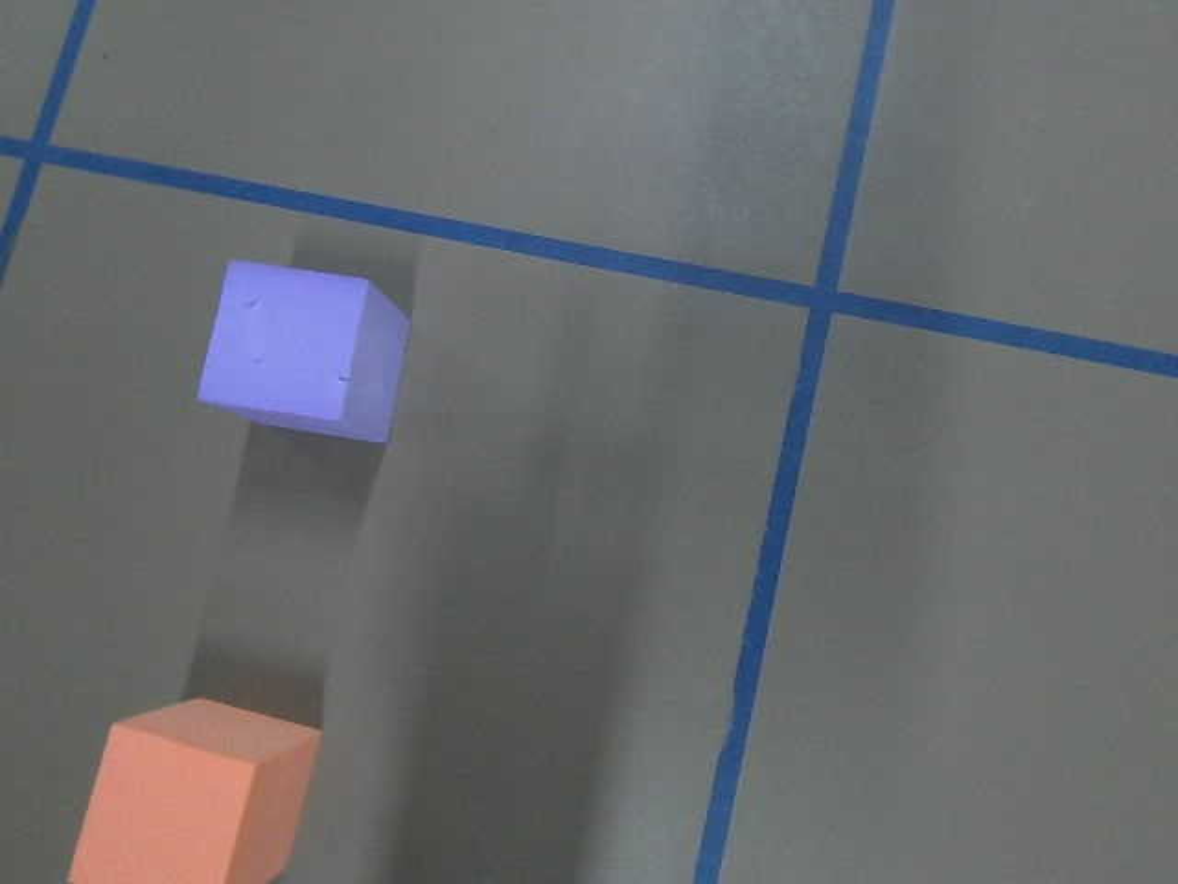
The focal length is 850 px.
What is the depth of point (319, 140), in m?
0.42
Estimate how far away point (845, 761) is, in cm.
36.1
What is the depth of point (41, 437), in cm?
41.0
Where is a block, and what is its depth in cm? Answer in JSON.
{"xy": [203, 781], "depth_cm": 31.9}
